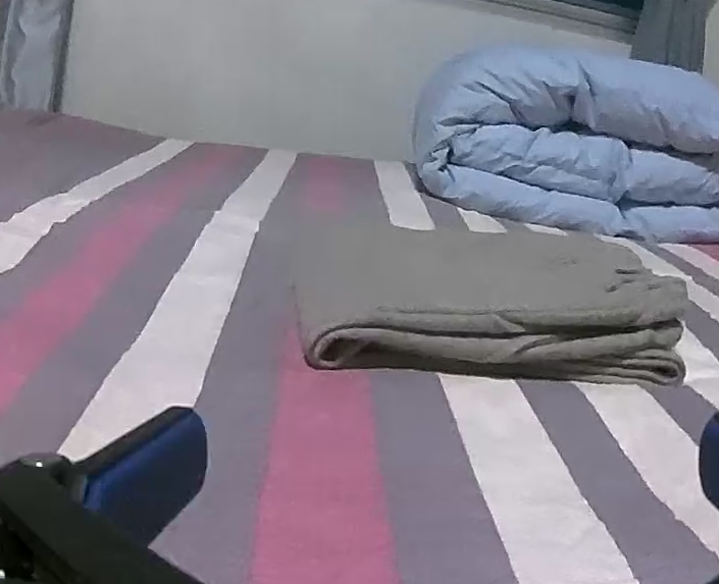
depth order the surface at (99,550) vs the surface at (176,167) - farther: The surface at (176,167).
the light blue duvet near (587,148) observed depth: 109cm.
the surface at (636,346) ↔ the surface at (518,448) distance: 18cm.
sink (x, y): No sink in this image.
